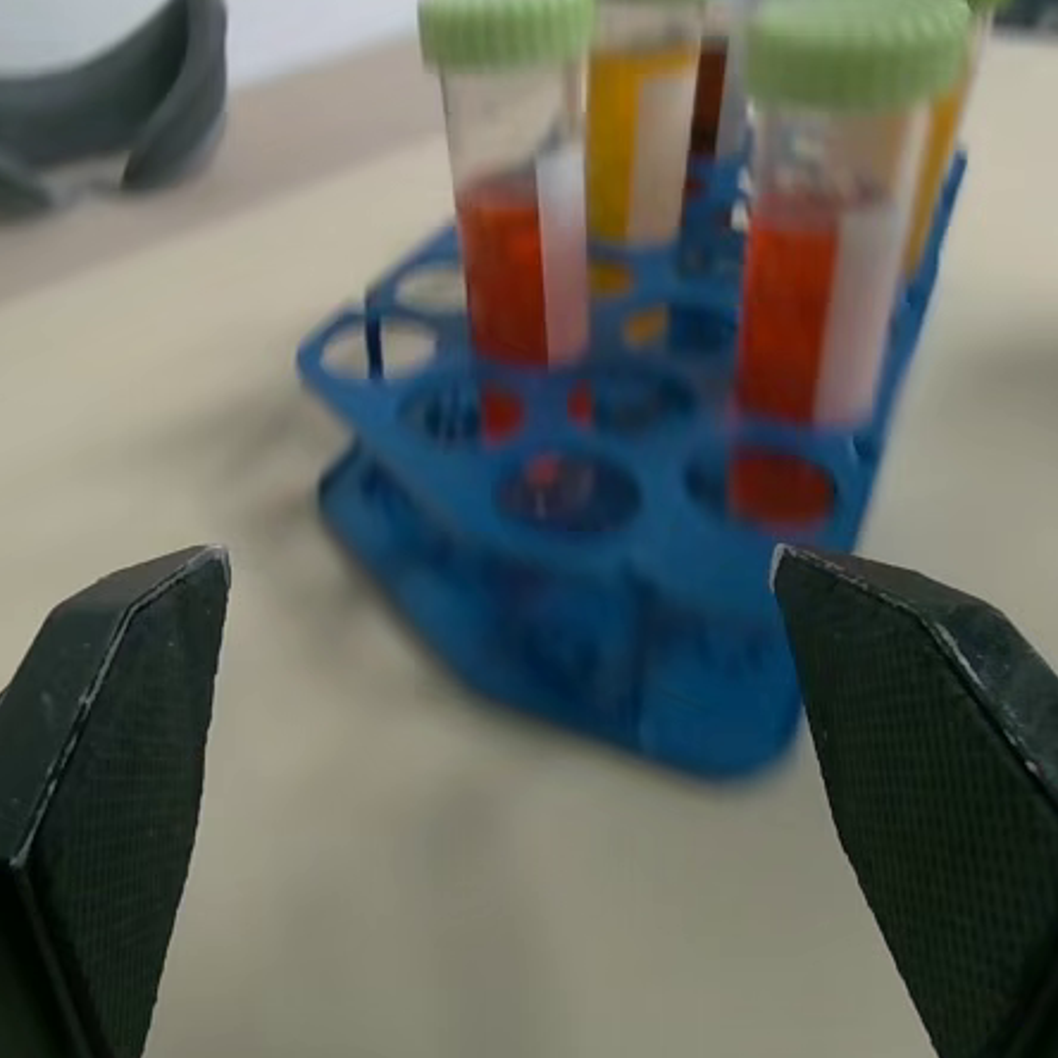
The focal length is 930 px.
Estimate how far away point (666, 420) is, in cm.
20.4
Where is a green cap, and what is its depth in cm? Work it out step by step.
Location: (851, 46)
Edges: (749, 46), (966, 46)
Apparent span = 966 - 749 = 217 px
Actual span ≈ 3.7 cm
Depth = focal length × actual span / apparent span = 930 × 3.7 / 217 = 15.9 cm
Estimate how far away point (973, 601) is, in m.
0.08
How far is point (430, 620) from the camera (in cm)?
20.7
